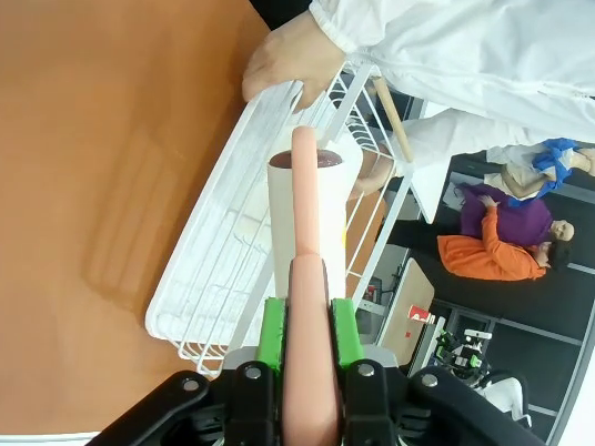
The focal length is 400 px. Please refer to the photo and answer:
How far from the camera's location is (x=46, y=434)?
35.3cm

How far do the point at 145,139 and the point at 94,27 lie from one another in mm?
135

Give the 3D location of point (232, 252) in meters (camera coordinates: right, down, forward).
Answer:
(-0.093, 0.042, 0.571)

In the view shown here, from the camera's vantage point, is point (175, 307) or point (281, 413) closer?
point (281, 413)

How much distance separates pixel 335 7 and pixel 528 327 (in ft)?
15.42

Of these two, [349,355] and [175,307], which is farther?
[175,307]

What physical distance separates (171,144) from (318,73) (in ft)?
0.61

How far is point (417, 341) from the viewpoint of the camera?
2.67 metres

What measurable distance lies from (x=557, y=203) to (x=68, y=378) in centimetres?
513.8

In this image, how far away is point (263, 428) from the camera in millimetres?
95

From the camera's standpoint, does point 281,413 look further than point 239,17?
No

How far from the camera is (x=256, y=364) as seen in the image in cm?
12.1

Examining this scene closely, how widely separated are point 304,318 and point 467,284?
4.83m

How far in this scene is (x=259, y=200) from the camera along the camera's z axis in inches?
22.91

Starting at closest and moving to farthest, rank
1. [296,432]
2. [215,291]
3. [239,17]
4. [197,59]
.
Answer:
[296,432], [197,59], [239,17], [215,291]

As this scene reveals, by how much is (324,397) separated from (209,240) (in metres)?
0.43

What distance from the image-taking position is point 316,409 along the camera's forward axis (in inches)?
4.26

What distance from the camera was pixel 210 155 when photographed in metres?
0.50

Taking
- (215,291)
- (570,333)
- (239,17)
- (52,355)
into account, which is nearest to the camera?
(52,355)

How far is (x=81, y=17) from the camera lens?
299mm

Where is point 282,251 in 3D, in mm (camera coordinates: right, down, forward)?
(-8, 15, 208)

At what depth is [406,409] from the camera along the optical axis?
0.11 m

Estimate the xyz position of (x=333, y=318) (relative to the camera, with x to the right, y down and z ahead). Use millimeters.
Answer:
(13, 35, 145)
